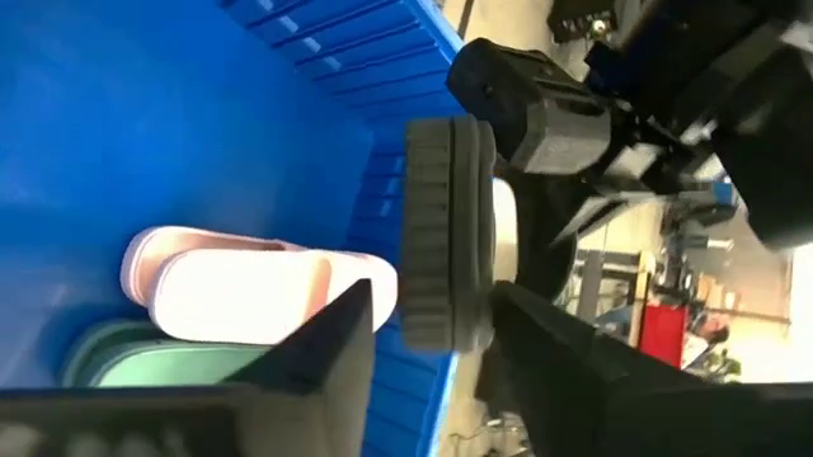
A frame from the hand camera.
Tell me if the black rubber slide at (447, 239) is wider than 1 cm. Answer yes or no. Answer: Yes
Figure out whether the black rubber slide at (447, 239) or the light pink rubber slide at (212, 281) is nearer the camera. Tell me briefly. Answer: the black rubber slide
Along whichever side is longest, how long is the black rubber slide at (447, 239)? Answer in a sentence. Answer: It's about 6.0 cm long.
